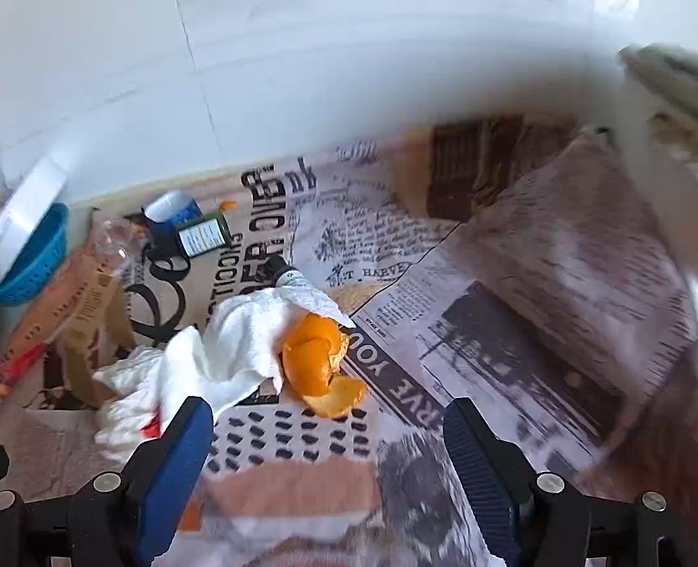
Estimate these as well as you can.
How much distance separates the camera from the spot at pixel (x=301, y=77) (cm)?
36cm

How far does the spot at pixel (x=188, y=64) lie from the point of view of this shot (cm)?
34cm

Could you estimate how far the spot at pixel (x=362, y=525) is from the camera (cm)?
20cm

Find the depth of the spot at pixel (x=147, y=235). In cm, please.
41cm

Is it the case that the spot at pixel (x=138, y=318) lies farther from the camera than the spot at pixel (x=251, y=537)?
yes

